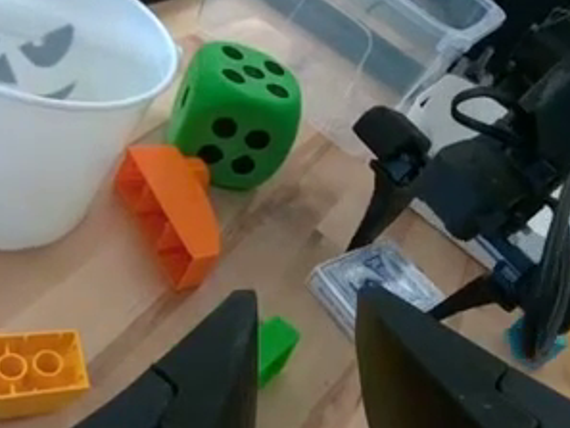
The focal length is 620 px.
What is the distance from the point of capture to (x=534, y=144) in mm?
381

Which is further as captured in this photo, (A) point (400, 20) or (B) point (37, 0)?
(A) point (400, 20)

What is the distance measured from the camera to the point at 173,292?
1.222 ft

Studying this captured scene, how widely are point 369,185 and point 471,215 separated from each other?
21.3cm

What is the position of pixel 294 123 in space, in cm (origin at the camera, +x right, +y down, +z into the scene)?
(0.6, -6.3, 43.7)

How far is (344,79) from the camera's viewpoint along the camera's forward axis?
0.55 meters

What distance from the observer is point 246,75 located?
43.4 cm

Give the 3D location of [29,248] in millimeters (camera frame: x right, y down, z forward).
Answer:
(-146, 20, 347)

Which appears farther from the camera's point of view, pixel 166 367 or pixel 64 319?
pixel 64 319

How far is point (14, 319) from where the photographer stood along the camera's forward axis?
31.1 centimetres

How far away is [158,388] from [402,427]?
0.03 meters

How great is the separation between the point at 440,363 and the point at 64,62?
36.2 cm

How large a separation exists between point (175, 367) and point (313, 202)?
0.43 meters

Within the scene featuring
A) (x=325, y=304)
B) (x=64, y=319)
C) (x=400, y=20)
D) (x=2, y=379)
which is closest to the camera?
(x=2, y=379)

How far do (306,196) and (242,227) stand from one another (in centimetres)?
8.0

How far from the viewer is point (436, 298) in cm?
45.7

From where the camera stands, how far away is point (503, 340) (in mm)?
491

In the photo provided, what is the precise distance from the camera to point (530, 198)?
0.38 m

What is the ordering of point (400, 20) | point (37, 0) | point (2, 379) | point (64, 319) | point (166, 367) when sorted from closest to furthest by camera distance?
point (166, 367) < point (2, 379) < point (64, 319) < point (37, 0) < point (400, 20)

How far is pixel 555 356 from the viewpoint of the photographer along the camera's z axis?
0.51m

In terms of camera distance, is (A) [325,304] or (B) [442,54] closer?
(A) [325,304]

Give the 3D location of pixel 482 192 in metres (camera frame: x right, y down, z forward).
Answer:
(0.110, -0.012, 0.353)

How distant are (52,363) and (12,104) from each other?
118 millimetres
